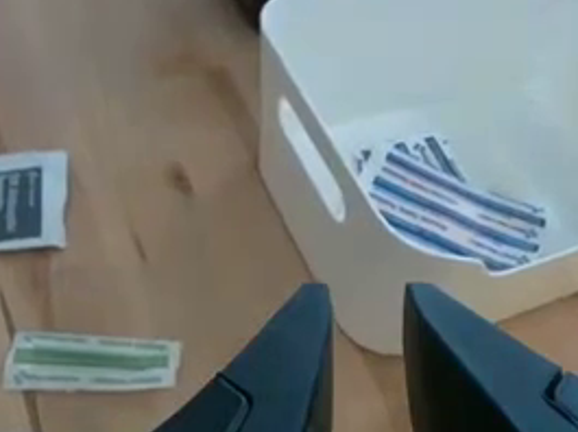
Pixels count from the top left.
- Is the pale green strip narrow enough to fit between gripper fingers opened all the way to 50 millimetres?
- yes
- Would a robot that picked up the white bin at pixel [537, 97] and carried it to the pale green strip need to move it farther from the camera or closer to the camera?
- closer
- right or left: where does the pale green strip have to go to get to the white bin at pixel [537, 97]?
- right
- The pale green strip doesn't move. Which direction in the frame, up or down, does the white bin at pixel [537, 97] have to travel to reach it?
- down
